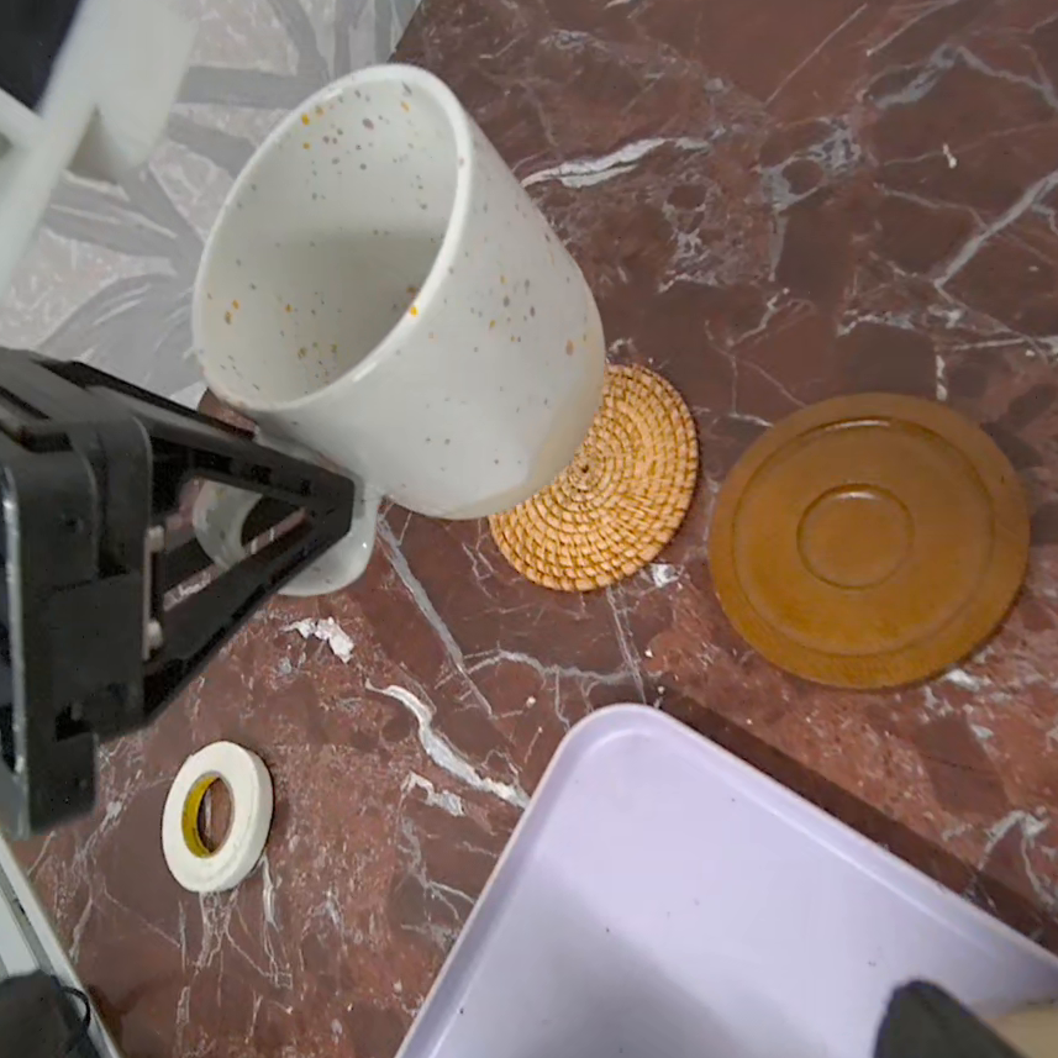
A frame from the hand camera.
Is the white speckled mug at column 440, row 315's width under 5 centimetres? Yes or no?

No

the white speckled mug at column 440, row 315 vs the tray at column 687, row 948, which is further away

tray

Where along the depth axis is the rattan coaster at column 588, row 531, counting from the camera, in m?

0.384

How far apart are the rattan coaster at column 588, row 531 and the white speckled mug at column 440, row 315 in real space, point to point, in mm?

214

